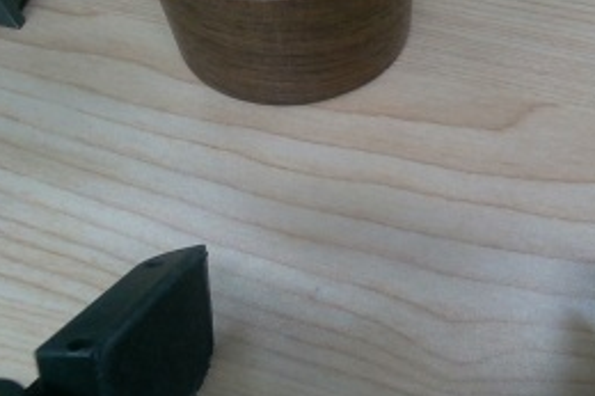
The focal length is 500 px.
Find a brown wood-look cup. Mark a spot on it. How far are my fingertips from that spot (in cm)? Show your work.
Where the fingertips would meet: pixel (400, 282), depth ≈ 11.2 cm
Brown wood-look cup: pixel (284, 33), depth ≈ 11.3 cm
Ahead = object depth - fingertip depth = 11.3 - 11.2 = 0.1 cm
Right of the fingertips ≈ -2.6 cm
Down from the fingertips ≈ -5.7 cm
Total distance = sqrt(ahead^2 + right^2 + down^2) = sqrt(0.1^2 + (-2.6)^2 + (-5.7)^2) = 6.3 cm
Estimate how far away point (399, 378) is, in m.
0.099
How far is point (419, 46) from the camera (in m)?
0.143
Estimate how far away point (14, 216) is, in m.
0.118
